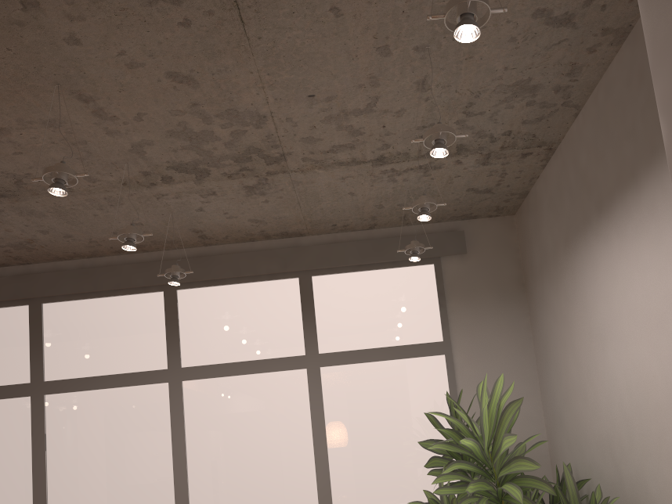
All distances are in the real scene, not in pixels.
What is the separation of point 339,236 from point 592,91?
231cm

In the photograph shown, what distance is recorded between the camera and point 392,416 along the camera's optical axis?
16.1 ft

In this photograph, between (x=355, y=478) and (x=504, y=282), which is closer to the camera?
(x=355, y=478)

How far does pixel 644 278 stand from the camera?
9.74 ft

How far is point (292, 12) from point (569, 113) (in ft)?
5.62

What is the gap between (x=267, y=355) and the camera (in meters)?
5.06

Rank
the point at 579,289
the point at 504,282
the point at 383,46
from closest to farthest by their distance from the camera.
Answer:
the point at 383,46 < the point at 579,289 < the point at 504,282

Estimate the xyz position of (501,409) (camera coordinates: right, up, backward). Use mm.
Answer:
(812, -771, -3308)

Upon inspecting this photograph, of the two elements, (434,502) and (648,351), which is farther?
(434,502)

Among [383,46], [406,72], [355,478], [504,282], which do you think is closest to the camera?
[383,46]

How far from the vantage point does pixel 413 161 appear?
409cm

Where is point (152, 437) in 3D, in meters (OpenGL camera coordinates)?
(-1.33, -1.35, -4.95)

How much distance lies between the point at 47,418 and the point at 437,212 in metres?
3.22

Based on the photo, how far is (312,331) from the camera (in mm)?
5084

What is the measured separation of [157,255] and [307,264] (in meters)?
1.15

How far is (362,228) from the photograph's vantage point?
5.23 metres

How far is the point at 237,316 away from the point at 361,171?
163 centimetres

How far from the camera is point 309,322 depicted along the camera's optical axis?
16.8ft

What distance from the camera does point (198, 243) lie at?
5.21 meters

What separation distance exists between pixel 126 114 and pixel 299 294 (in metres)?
2.23

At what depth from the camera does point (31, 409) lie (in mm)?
5038

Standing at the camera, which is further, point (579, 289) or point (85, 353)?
point (85, 353)

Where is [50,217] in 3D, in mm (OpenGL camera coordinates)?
(-1783, 211, -4427)
